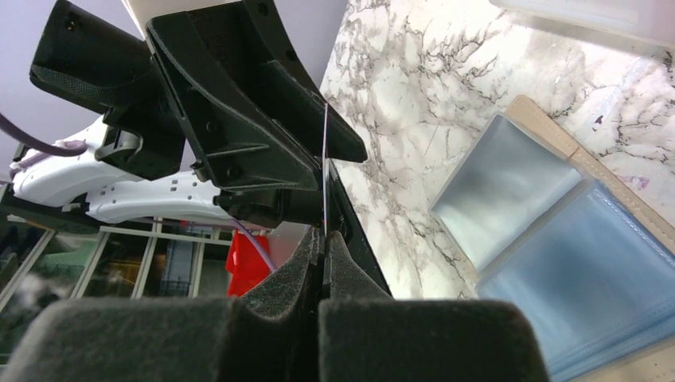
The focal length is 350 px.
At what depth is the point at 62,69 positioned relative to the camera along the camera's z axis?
0.717 ft

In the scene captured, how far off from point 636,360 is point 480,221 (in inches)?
4.08

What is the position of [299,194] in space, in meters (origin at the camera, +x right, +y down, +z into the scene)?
(-0.055, 0.002, 0.476)

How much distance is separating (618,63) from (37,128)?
845 mm

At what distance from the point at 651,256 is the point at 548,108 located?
0.328 ft

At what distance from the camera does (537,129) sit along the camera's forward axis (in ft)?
0.661

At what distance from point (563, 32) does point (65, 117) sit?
77.5 cm

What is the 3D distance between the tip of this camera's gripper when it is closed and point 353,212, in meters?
0.288

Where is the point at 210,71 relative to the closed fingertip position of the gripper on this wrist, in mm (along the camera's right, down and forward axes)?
(-61, -81, 27)

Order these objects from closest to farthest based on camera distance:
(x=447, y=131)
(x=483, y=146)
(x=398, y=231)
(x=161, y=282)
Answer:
(x=483, y=146), (x=447, y=131), (x=398, y=231), (x=161, y=282)

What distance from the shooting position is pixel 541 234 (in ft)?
0.612

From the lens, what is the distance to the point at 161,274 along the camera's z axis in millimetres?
2474

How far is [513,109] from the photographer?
222mm

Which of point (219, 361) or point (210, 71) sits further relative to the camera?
point (210, 71)

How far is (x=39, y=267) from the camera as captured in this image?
227.3 cm

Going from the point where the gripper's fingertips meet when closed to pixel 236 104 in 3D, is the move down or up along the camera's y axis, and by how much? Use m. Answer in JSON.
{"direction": "up", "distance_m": 0.063}

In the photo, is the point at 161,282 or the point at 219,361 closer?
the point at 219,361

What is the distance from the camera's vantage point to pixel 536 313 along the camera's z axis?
0.599 ft

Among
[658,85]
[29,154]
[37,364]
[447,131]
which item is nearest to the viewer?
[37,364]

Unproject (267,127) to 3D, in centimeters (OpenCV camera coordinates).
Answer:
(-3.6, -3.3, 17.3)

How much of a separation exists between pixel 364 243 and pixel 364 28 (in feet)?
1.028

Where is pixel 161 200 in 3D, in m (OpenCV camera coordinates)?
(-0.230, 0.010, 0.443)

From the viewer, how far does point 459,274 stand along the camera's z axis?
250 mm

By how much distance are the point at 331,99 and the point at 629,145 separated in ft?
1.534

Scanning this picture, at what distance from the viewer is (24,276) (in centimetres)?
221.6

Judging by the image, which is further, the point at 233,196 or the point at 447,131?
the point at 233,196

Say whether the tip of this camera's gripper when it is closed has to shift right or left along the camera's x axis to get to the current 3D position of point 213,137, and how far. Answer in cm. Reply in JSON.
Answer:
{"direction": "left", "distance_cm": 6.7}
